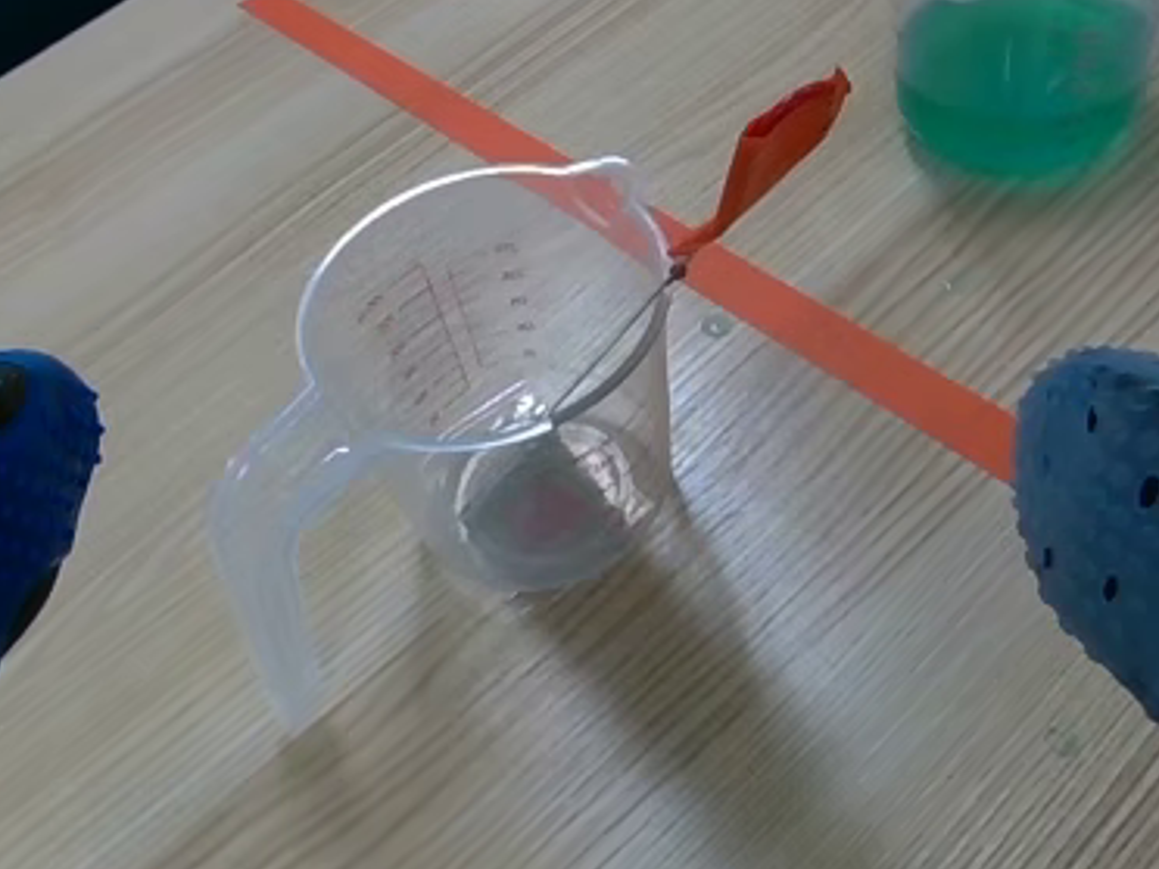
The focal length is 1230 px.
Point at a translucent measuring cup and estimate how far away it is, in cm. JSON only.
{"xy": [472, 297], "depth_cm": 34.3}
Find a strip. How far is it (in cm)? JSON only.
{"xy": [970, 425], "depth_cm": 33.3}
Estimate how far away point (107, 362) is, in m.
0.438
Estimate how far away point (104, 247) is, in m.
0.483
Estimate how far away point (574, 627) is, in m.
0.323
